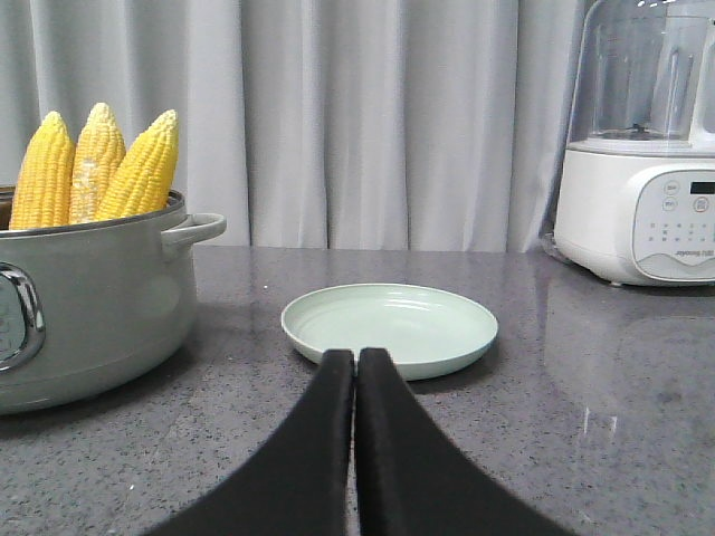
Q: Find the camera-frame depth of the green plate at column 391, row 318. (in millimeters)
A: 560mm.
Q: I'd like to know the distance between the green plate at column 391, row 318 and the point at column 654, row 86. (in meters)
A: 0.454m.
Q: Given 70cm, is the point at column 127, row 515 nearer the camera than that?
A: Yes.
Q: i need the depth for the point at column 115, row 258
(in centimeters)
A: 38.5cm.
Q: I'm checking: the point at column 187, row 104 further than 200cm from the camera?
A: No.
